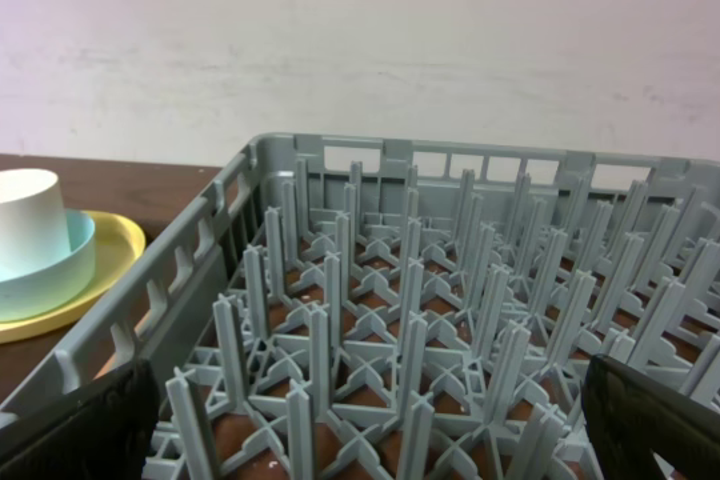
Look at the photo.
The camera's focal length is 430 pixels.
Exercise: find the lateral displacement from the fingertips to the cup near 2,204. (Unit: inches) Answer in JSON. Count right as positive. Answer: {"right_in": -10.2}
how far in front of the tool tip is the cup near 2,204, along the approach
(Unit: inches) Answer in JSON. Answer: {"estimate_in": 8.5}
